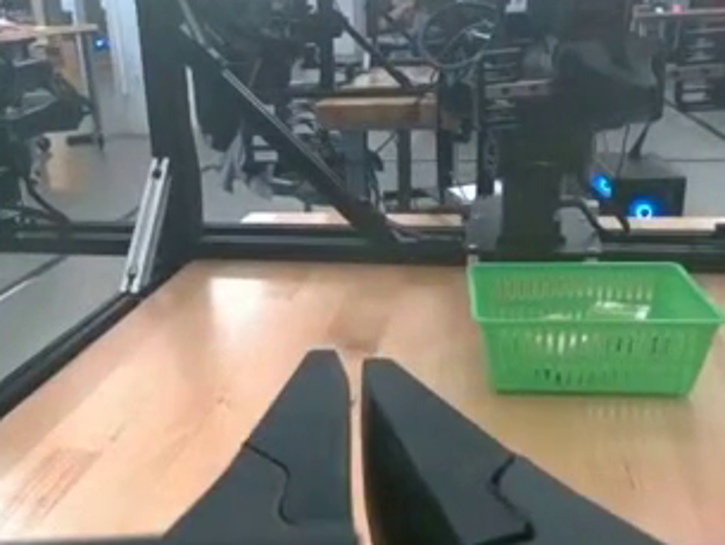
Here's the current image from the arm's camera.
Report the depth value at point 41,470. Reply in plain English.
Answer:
Roughly 43.8 cm from the viewpoint.
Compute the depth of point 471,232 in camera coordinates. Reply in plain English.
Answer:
Depth: 77.4 cm.
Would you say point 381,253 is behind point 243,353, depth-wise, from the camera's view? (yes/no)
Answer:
Yes
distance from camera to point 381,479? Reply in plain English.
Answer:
Its depth is about 9.0 cm.
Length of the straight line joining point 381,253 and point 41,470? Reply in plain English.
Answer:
roughly 42.0 cm
